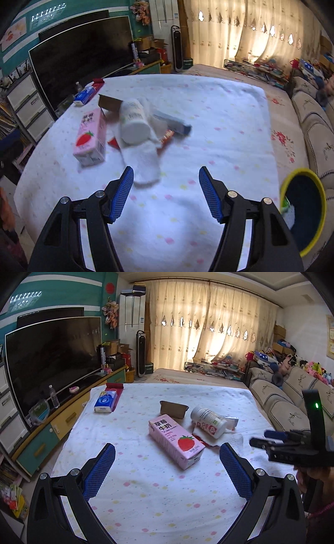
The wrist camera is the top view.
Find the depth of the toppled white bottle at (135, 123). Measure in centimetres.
18.4 centimetres
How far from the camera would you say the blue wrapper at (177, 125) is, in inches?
8.1 inches
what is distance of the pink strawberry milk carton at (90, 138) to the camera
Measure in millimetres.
192 millimetres
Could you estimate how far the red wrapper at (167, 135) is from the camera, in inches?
8.1 inches
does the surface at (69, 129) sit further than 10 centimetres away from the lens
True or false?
true
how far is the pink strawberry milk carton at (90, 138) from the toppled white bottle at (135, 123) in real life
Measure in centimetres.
8.7 centimetres
